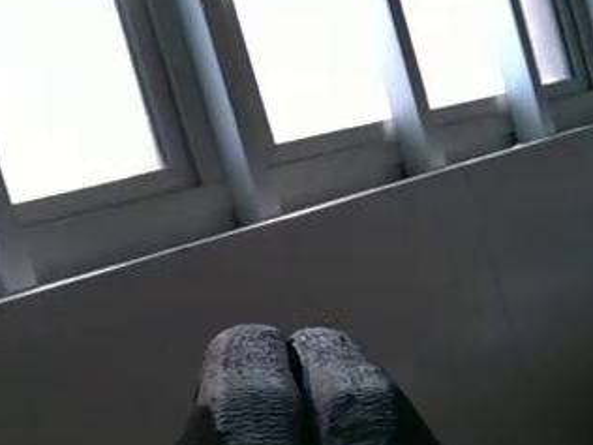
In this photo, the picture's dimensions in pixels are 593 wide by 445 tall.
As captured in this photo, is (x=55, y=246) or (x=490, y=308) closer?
(x=55, y=246)

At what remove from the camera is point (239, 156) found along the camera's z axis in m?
0.542

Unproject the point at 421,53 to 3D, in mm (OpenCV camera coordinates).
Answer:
(116, -160, 746)

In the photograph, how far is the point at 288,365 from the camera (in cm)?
8.1

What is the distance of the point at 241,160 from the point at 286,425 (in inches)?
18.84

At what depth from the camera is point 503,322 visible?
0.602 meters

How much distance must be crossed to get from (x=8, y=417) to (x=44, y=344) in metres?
0.040

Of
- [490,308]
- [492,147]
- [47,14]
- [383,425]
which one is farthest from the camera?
[492,147]

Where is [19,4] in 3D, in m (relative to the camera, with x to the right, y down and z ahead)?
(-0.183, -0.143, 0.494)

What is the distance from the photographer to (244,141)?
542mm

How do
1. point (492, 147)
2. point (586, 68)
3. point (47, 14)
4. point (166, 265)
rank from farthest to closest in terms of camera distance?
point (586, 68) > point (492, 147) > point (47, 14) > point (166, 265)

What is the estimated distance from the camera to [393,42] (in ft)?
2.178

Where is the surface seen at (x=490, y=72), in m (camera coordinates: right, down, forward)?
(0.197, -0.153, 0.809)

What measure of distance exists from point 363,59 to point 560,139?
7.54 inches

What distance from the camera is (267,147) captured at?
1.953 feet

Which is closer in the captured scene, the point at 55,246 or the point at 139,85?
the point at 55,246

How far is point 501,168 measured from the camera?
25.07 inches

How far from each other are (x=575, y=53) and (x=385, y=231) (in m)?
0.503

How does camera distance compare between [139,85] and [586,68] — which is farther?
[586,68]

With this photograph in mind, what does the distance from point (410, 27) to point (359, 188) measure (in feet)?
0.622

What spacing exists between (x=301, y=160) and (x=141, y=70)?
0.478 ft

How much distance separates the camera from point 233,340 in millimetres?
87

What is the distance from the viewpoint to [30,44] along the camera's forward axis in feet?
1.627
